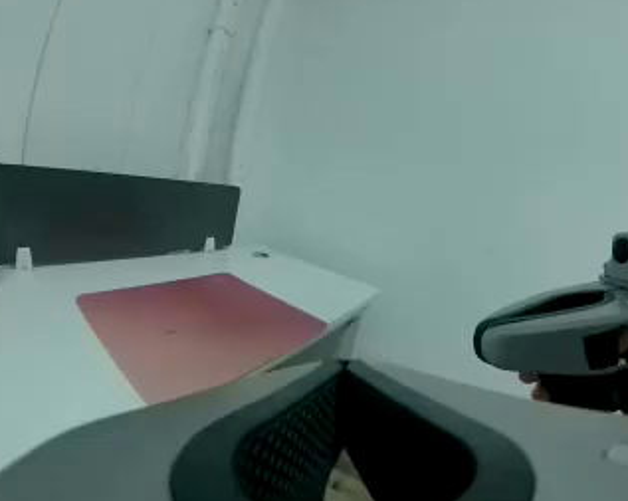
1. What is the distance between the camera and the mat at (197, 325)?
Approx. 0.599 metres.
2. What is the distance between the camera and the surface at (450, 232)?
Approx. 0.936 metres.
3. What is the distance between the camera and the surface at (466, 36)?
Approx. 0.816 metres.
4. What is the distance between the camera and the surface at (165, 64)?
Approx. 0.823 metres.
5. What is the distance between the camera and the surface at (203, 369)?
Approx. 0.475 metres.
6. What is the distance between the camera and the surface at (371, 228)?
Approx. 1.078 metres.
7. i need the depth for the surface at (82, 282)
Approx. 0.634 metres.
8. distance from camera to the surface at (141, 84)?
Approx. 0.788 metres.
